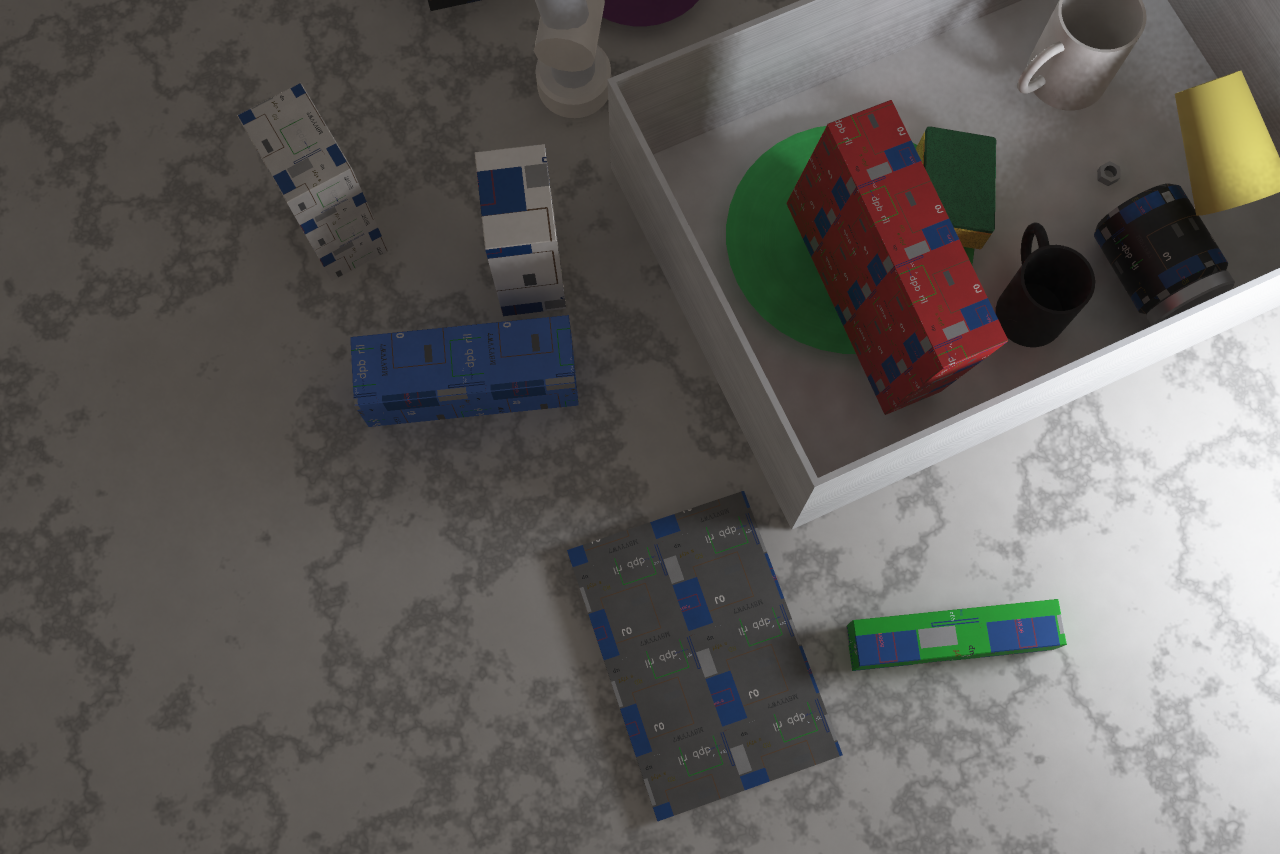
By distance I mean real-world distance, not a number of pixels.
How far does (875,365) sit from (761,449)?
0.423 ft

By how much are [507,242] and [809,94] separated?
0.40 meters

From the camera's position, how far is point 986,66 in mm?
1384

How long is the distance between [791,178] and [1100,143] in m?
0.31

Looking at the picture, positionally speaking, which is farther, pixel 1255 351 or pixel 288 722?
pixel 1255 351

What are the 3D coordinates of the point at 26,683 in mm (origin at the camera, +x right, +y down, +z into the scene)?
(-544, 228, 1218)

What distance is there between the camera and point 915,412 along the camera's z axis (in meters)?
1.28

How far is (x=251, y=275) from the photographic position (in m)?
1.32

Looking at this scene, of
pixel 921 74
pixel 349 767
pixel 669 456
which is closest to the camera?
pixel 349 767

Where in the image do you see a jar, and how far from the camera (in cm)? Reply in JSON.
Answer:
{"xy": [1163, 253], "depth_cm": 124.0}

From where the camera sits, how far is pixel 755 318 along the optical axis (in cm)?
131.0

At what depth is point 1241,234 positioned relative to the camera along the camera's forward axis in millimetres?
1335

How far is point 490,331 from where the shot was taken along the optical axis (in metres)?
1.23

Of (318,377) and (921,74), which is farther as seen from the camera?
(921,74)

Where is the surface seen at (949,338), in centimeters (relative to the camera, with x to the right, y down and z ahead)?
(24.7, -7.1, 109.8)

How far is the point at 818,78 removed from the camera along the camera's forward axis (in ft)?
4.47

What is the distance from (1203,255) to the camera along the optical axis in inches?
48.61

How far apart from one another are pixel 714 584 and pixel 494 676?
0.21 m
